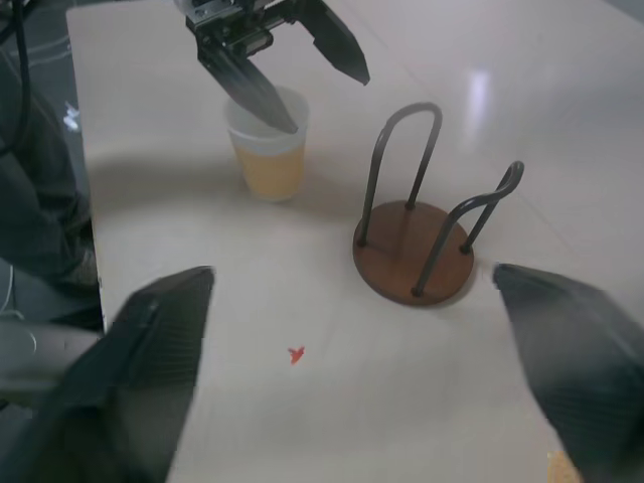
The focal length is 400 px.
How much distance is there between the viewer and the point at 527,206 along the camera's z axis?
0.375 metres

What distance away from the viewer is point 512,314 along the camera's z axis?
0.094 m

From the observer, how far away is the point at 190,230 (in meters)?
0.356

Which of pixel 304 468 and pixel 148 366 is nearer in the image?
pixel 148 366

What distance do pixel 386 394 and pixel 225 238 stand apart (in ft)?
0.605

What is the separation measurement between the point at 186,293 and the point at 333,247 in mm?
268

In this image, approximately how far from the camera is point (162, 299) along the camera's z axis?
2.90 inches

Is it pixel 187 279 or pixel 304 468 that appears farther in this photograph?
pixel 304 468

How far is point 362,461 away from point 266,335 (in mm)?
108

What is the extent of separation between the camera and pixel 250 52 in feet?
0.836

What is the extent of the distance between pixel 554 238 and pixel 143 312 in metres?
0.377

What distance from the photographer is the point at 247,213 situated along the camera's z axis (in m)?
0.366

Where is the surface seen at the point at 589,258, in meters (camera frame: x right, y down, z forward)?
(0.239, 0.013, 0.346)

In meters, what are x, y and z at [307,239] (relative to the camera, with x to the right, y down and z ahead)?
(-0.008, -0.003, 0.350)

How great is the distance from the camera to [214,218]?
0.363m

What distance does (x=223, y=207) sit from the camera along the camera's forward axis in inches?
14.56

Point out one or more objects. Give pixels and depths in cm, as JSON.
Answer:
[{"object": "holder", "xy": [415, 252], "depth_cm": 34.2}]

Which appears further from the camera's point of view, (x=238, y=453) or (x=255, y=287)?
(x=255, y=287)
